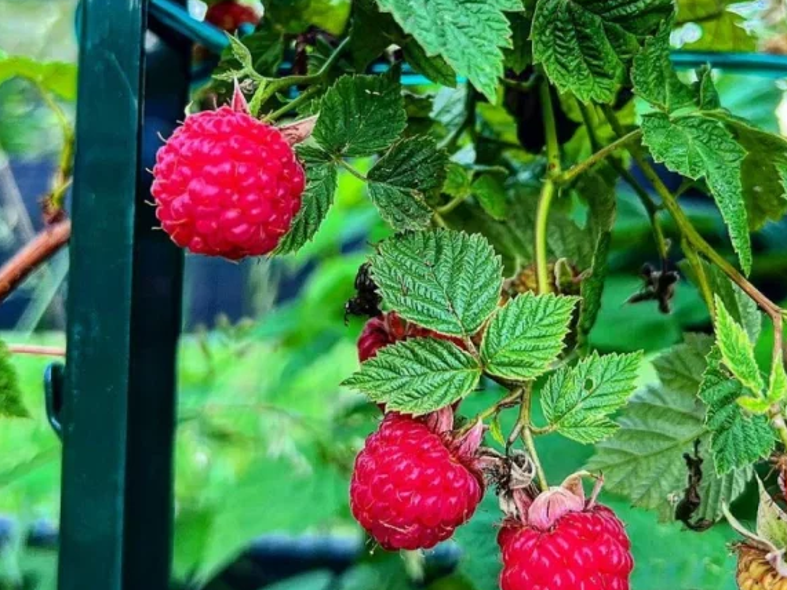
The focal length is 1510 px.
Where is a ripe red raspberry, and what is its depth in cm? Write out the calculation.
Position in the image: (228, 184)
Opposite edges: (207, 110), (247, 255)
Size in the image = √((247 − 207)² + (255 − 110)²) = 150 px
Real size ≈ 2.0 cm
Distance from the camera = focal length × real size ÷ size in the image = 1510 × 2.0 ÷ 150 = 20.1 cm
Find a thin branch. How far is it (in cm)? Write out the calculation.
Position in the image: (703, 244)
Opposite edges: (633, 153), (773, 319)
Size in the image = √((773 − 633)² + (319 − 153)²) = 217 px
Real size ≈ 3.4 cm
Distance from the camera = focal length × real size ÷ size in the image = 1510 × 3.4 ÷ 217 = 23.7 cm
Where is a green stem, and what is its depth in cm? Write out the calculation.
Position in the image: (546, 192)
Opposite edges: (540, 291), (543, 79)
Size in the image = √((543 − 540)² + (291 − 79)²) = 212 px
Real size ≈ 3.3 cm
Distance from the camera = focal length × real size ÷ size in the image = 1510 × 3.3 ÷ 212 = 23.5 cm
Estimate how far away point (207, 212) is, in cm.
20.0
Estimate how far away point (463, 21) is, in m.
0.203
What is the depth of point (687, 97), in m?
0.229
